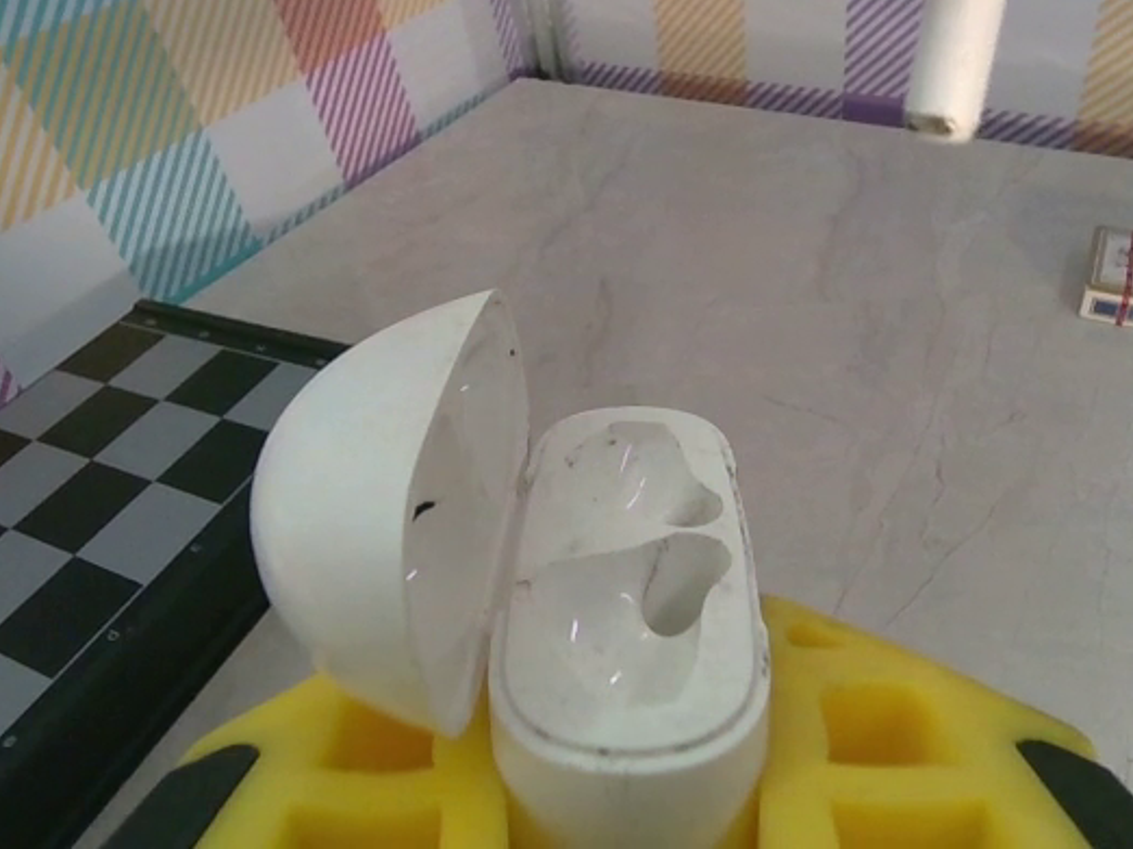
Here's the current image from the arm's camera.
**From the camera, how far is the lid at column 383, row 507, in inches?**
2.2

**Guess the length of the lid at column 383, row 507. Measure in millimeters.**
31

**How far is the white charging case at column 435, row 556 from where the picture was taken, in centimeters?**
6.2

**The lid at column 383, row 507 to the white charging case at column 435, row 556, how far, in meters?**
0.007

